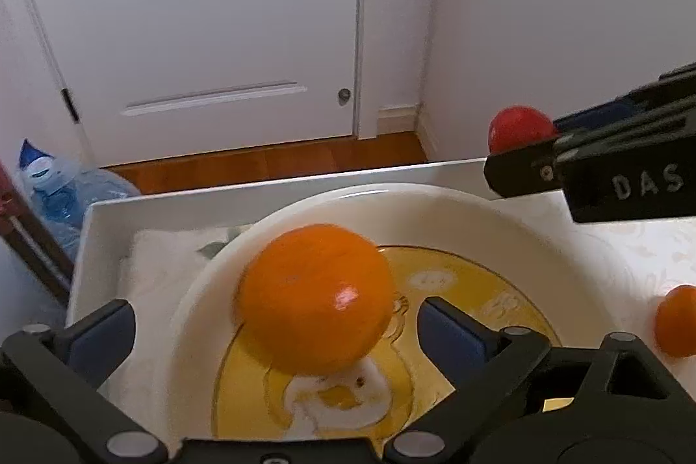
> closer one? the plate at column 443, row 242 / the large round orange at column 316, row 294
the large round orange
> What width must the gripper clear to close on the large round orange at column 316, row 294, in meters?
0.059 m
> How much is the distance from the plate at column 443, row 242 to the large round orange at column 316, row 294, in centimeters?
9.0 cm
